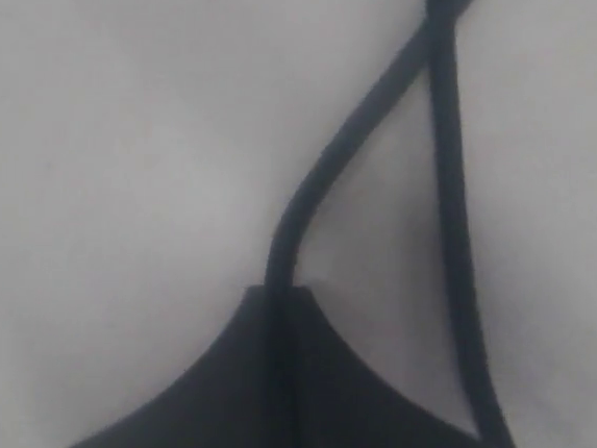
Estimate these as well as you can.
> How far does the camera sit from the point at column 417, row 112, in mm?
131 mm
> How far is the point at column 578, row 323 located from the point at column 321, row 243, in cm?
6.4 cm
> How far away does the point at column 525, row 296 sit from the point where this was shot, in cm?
12.8 cm
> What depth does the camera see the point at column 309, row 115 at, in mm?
135 mm
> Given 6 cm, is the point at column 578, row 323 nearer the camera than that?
Nope
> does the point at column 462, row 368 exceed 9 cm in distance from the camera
Yep
